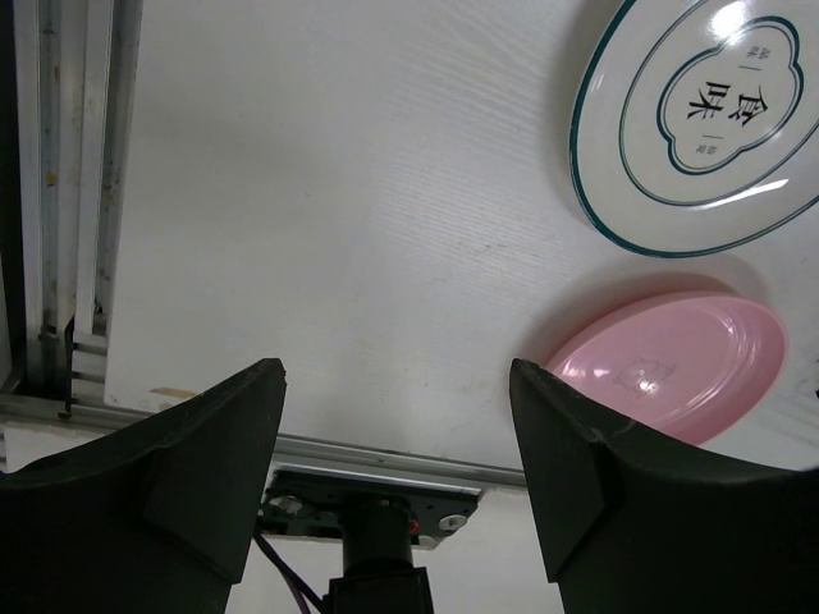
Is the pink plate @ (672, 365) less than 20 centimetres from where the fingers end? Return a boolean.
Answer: false
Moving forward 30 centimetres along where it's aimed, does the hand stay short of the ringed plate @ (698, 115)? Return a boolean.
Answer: false
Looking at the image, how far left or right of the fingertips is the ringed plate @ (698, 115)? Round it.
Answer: right: 0.16 metres
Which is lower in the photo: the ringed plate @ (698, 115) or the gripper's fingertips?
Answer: the gripper's fingertips
